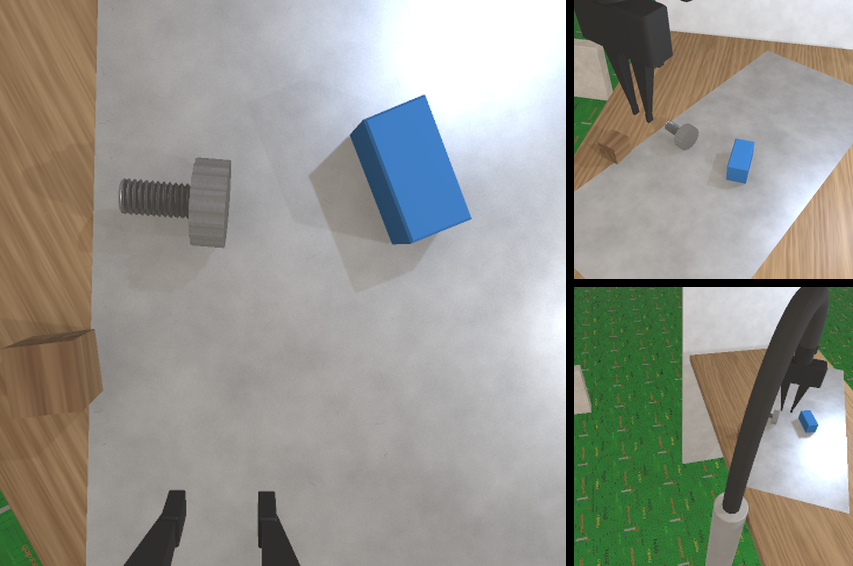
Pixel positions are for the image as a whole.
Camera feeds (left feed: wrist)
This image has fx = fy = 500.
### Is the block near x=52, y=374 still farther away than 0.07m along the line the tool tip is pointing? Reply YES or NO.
YES

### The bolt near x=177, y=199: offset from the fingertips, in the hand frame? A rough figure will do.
Left 0.03m, up 0.10m, forward 0.12m

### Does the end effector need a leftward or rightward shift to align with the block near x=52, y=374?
Left

